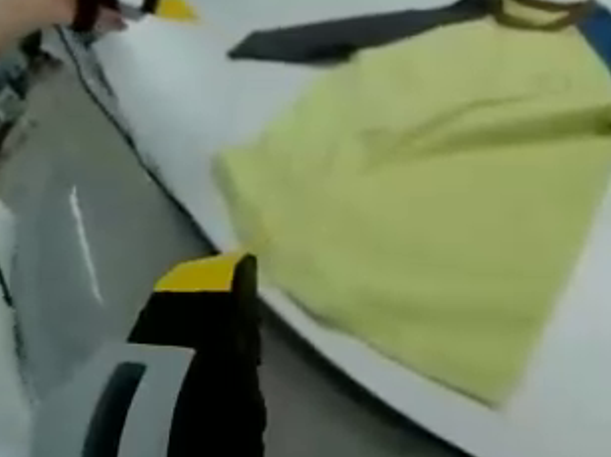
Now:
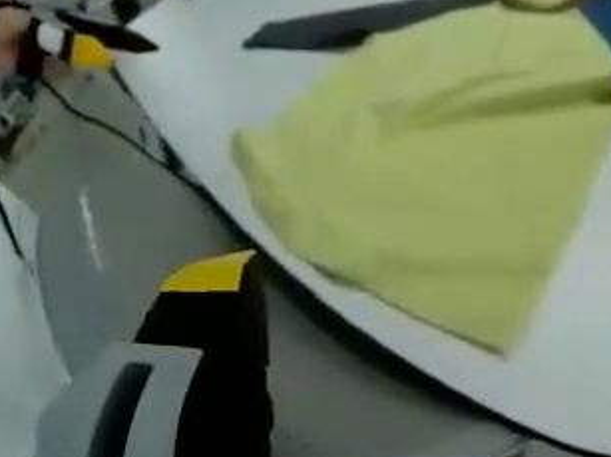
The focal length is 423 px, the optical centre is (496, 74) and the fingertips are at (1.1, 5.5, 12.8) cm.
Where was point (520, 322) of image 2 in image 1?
[513, 371]
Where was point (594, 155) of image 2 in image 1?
[591, 192]
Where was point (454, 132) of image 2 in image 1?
[445, 161]
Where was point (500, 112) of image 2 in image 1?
[493, 141]
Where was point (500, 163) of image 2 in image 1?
[492, 199]
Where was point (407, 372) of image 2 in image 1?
[394, 420]
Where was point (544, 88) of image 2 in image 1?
[540, 116]
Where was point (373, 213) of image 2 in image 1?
[358, 250]
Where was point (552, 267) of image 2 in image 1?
[546, 313]
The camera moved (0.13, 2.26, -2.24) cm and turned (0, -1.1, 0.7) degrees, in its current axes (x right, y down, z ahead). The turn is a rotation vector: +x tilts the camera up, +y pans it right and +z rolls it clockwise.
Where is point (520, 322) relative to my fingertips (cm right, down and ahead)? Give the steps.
Same point in image 1: (513, 371)
Lens distortion: too large to triangulate
Estimated depth ≈ 21.3 cm
Right of the camera ≈ 1.4 cm
Down from the camera ≈ 14.3 cm
Offset = (right, down, depth) - fingertips = (1.4, 14.3, 21.3) - (1.1, 5.5, 12.8) = (0.3, 8.8, 8.5) cm
Would the fingertips close on that exact spot? no
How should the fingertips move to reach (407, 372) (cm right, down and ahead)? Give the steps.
Same point in image 1: (394, 420)
Lens distortion: too large to triangulate
Estimated depth ≈ 19.8 cm
Right of the camera ≈ -5.2 cm
Down from the camera ≈ 17.5 cm
Offset = (right, down, depth) - fingertips = (-5.2, 17.5, 19.8) - (1.1, 5.5, 12.8) = (-6.3, 12.0, 7.0) cm
Would the fingertips close on that exact spot? no
